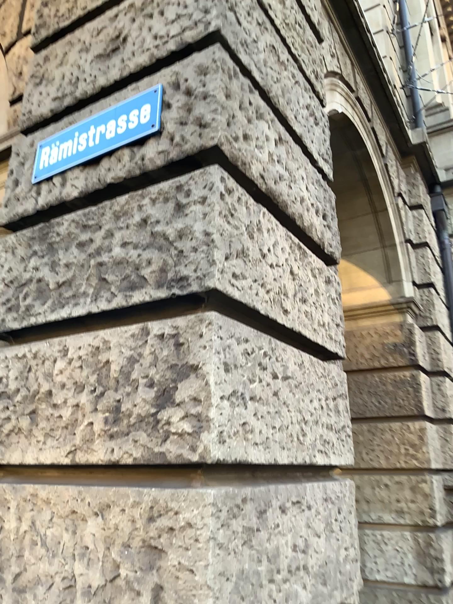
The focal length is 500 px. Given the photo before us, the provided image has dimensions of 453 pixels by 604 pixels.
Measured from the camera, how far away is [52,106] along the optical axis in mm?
2324

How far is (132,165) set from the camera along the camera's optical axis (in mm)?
1895

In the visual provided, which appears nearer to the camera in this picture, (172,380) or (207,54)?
(172,380)

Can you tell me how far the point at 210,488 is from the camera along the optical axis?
1.40 m

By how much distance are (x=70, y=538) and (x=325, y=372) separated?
4.03 feet

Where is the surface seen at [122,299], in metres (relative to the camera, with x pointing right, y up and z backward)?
(-0.35, -0.01, -1.72)

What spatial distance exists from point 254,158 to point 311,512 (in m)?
1.35

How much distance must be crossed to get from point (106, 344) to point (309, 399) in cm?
85

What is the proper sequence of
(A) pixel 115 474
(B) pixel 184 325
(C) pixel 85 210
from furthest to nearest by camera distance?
(C) pixel 85 210, (A) pixel 115 474, (B) pixel 184 325

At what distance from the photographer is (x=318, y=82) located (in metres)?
3.04

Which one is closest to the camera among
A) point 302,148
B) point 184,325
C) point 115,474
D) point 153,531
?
point 153,531

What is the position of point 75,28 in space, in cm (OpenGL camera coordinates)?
(-71, 127, -238)

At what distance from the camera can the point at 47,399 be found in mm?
1792

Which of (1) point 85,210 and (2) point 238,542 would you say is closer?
(2) point 238,542

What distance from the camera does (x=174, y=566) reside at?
1.33 meters

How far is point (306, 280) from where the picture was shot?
223 cm

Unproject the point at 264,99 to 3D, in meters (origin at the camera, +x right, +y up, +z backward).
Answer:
(0.17, 0.85, -2.17)

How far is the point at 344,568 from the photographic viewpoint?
2.04 meters

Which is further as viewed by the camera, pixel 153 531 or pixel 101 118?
pixel 101 118

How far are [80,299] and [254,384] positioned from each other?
2.33 feet

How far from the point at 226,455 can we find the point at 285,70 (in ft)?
6.21

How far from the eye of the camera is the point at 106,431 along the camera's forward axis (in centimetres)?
159

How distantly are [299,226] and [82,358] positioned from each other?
1119 mm
